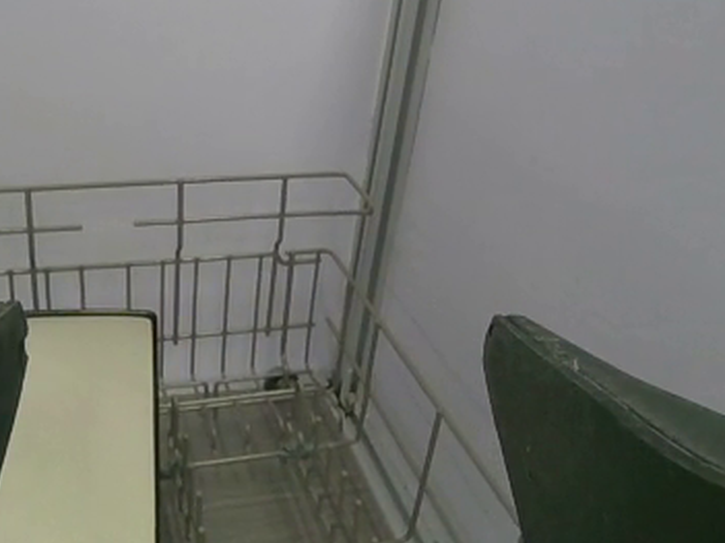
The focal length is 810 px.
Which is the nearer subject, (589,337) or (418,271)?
(589,337)

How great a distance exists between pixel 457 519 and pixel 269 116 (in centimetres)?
37.4

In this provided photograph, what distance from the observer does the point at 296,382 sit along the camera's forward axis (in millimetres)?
800

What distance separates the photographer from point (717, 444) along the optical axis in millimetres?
89

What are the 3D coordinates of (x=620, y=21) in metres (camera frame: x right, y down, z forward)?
(0.151, -0.148, 0.491)

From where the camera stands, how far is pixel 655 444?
0.089m

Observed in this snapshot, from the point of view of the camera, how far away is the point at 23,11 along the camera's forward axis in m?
0.593

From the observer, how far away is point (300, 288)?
2.565 ft

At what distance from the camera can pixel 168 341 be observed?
0.740m

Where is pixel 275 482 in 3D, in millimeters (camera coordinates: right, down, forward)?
(-74, 176, 682)

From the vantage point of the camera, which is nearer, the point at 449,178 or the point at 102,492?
the point at 102,492

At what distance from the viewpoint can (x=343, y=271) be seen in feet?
2.509

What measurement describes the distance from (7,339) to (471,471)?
21.80 inches

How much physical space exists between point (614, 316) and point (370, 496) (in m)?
0.283

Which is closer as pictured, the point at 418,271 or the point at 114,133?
the point at 114,133

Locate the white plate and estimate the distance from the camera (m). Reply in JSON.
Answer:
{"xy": [67, 461], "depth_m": 0.462}

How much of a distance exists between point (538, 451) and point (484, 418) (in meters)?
0.534

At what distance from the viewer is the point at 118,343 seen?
446mm
